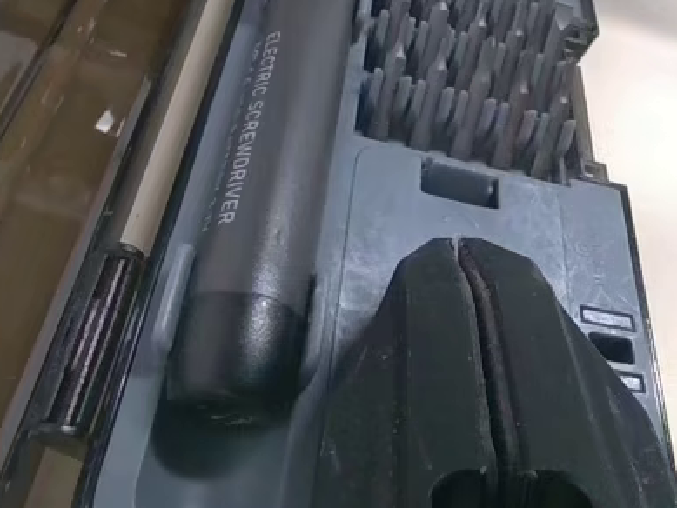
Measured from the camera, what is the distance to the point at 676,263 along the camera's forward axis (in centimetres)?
14.1

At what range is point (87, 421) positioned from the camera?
0.308ft

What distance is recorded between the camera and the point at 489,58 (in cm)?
13.0

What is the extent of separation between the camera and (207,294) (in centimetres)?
9.2

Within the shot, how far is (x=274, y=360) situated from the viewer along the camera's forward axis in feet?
0.288

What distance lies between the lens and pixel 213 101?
118 mm

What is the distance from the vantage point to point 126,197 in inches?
4.55

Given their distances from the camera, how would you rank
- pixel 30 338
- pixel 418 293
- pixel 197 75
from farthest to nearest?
pixel 197 75 → pixel 30 338 → pixel 418 293

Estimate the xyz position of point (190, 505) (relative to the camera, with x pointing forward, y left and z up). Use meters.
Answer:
(0.084, 0.017, -0.029)

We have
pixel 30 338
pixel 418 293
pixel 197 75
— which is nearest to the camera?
pixel 418 293

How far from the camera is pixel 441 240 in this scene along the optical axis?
93mm

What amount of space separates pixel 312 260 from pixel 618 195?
0.061 meters

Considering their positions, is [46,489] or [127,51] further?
[127,51]

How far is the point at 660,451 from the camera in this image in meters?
0.061

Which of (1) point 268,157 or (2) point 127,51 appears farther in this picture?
(2) point 127,51

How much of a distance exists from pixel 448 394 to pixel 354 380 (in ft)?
0.047

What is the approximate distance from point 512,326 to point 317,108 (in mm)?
57

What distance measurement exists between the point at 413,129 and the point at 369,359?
0.193ft

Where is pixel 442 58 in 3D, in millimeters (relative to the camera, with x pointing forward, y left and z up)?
(129, -20, 38)

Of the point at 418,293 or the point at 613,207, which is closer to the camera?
the point at 418,293

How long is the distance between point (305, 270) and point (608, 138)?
95mm

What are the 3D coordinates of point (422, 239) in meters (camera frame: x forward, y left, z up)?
(0.110, -0.014, 0.002)

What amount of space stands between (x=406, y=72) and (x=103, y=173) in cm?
5.9
